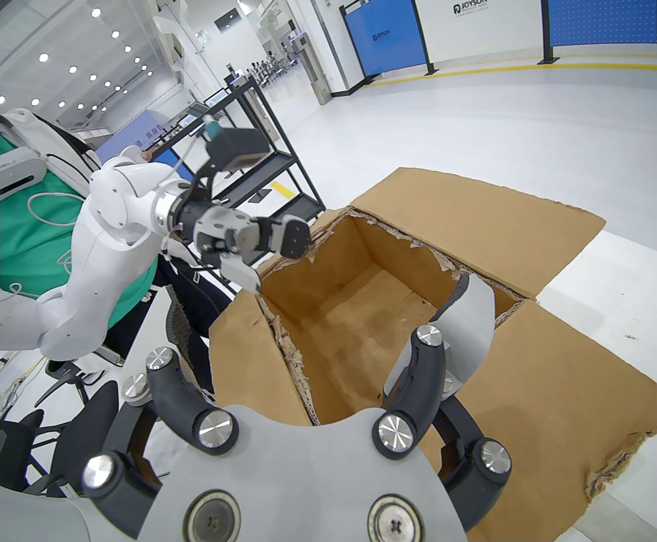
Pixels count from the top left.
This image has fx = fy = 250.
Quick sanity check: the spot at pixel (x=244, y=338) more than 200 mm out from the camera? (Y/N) Y
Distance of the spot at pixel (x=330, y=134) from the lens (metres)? It's roughly 3.285 m from the lens.
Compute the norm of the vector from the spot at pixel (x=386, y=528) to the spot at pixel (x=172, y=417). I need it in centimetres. Around 5.7 cm.
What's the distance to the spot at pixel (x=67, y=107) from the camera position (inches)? Around 166.7 in.
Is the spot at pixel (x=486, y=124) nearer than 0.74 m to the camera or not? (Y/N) N
